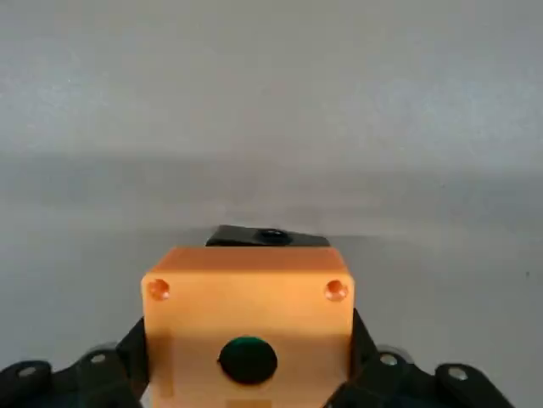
Estimate the camera's range to the spot at pixel (198, 257). Reply in plain English.
Answer:
That's 13.3 cm.
Can you tell how far the box seen at (249, 340) is from the camera? Reply in plain English.
Answer:
11.9 cm from the camera.
What's the camera depth reading for the spot at pixel (320, 341)? Reply in plain English.
Answer:
I'd say 11.8 cm.
Could you estimate how far the spot at pixel (349, 280) is from the camera? Reply in plain English.
Answer:
11.5 cm from the camera.
Is the spot at pixel (525, 181) less than 11 cm out from the lens? Write 1 for yes and 0 for no.
Answer:
0
Is the spot at pixel (375, 281) more than 45 cm from where the picture was taken? Write 1 for yes and 0 for no.
Answer:
0
24 cm: is the spot at pixel (454, 17) farther than that from the camera? Write 1 for yes and 0 for no.
Answer:
0
